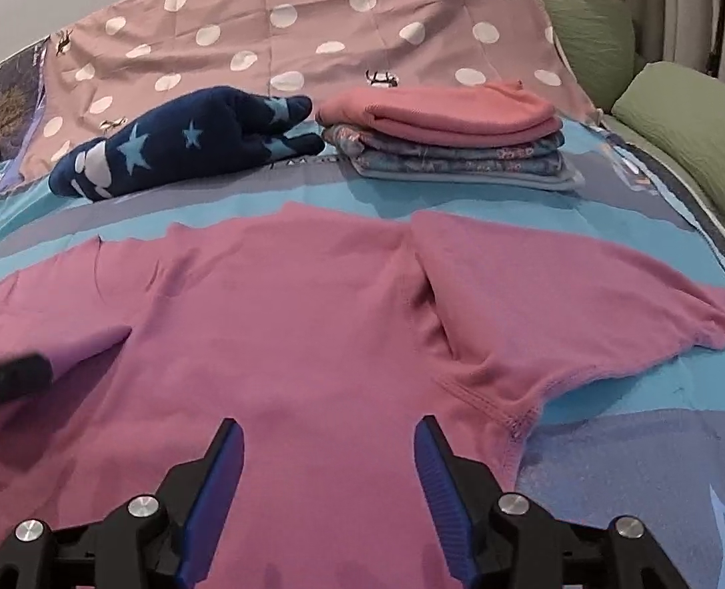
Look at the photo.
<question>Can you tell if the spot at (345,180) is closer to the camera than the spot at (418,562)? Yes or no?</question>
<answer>No</answer>
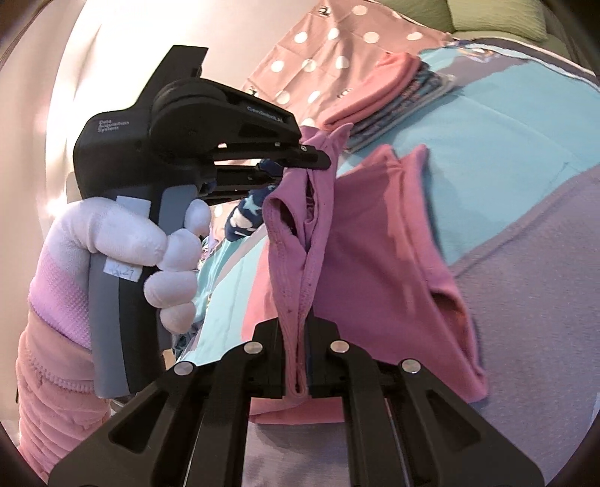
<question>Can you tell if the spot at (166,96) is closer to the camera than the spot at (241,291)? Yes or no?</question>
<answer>Yes</answer>
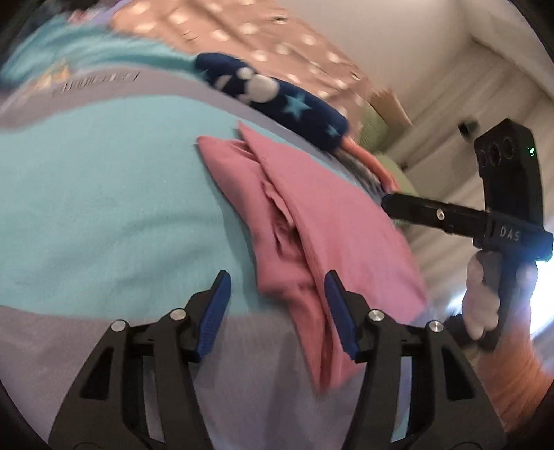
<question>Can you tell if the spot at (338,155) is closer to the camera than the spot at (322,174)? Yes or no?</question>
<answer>No</answer>
